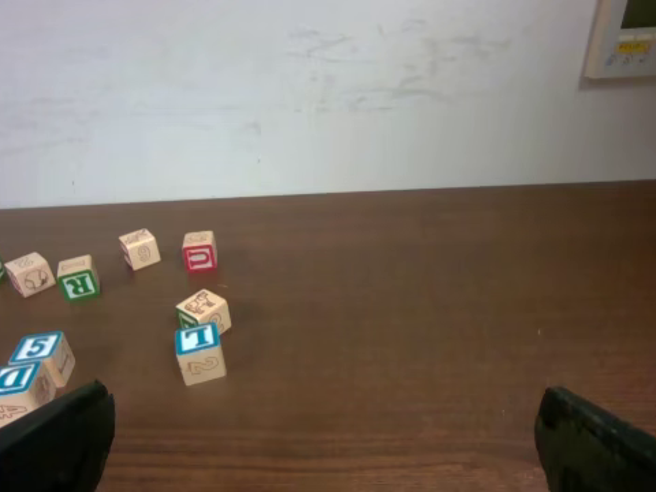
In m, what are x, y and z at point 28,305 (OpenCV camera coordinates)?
(-0.292, 0.058, 0.425)

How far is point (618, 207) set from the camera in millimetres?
561

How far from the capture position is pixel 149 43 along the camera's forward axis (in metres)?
0.53

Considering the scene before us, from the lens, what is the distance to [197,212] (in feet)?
1.96

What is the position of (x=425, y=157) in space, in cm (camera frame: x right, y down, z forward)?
(13.5, -12.2, 61.4)

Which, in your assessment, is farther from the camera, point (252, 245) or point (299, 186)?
point (299, 186)

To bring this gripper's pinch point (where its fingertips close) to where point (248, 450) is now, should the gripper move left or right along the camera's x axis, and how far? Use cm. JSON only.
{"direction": "left", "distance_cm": 4.9}

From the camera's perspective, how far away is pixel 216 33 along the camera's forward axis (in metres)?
0.53

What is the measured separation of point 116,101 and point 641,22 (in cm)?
64.9

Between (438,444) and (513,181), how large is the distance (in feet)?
1.52

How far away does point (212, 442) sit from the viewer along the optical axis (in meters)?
0.28

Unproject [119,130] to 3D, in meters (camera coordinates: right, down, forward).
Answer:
(-0.277, -0.153, 0.583)

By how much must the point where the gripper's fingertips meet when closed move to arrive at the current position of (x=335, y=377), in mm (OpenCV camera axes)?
(7, 63, 234)

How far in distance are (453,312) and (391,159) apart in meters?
0.29

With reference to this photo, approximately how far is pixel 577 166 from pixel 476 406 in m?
0.47

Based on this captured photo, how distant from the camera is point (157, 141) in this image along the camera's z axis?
23.30 inches

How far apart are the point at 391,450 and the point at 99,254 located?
39.9 centimetres

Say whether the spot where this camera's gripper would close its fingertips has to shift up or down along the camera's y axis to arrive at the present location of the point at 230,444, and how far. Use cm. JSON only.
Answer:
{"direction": "down", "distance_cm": 9.3}

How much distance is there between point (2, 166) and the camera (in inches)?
23.78

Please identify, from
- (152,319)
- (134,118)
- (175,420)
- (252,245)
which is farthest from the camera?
(134,118)

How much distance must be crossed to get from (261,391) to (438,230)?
0.30 metres

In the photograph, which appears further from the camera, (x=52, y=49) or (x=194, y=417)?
(x=52, y=49)

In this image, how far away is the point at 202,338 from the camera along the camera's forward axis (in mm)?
323

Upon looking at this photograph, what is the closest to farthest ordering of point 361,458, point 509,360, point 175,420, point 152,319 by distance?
point 361,458 < point 175,420 < point 509,360 < point 152,319

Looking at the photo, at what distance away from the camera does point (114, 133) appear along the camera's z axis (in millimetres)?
585

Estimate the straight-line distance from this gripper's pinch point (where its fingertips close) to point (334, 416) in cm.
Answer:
22.0

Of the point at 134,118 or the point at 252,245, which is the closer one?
the point at 252,245
